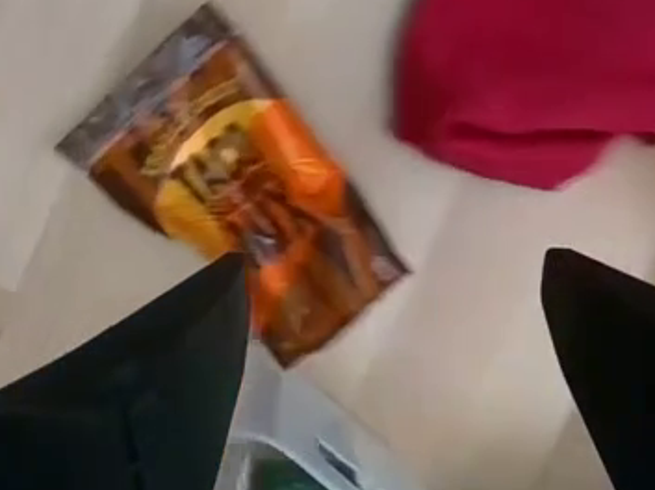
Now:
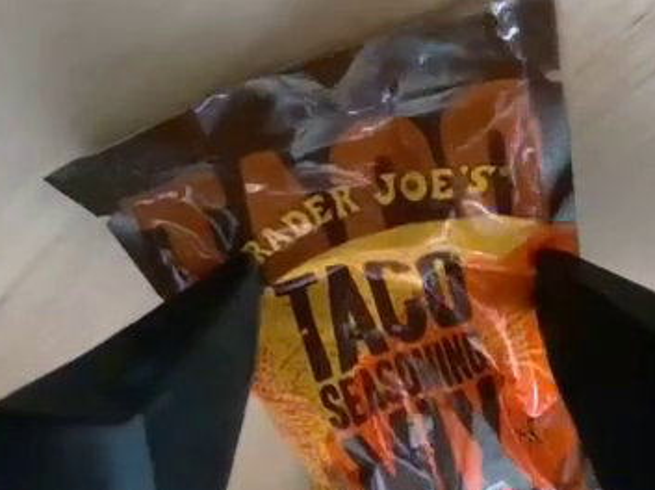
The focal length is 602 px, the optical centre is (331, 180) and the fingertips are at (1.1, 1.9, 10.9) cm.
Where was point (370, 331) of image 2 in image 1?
[220, 178]
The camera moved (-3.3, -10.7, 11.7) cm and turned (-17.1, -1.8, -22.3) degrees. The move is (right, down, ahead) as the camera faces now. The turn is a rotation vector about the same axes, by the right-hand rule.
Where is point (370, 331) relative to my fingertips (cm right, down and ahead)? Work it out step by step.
In image 1: (220, 178)
Lens distortion: small
Corrected for the turn = (220, 178) rotated by (17.1, 1.8, 22.3) degrees = (279, -44)
Disparity in y = -44 - 331 = -375 px
Pixels from centre = -44 - 180 = -224 px
Depth = (focal length · move down - pixels from centre · move ahead) / disparity = (602 · (-10.7) - (-224) · 11.7) / (-375) = (-6441.4 - (-2620.8)) / (-375) = -3820.6 / (-375) = 10.2 cm
Right of the camera = (x - centre x) · depth / focal length = (370 - 331) · 10.2 / 602 = 0.7 cm
Down from the camera = (y - centre y) · depth / focal length = (331 - 180) · 10.2 / 602 = 2.6 cm
From the fingertips = (right, down, depth) - fingertips = (0.7, 2.6, 10.2) - (1.1, 1.9, 10.9) = (-0.4, 0.7, -0.7) cm
Would the fingertips close on that exact spot? yes
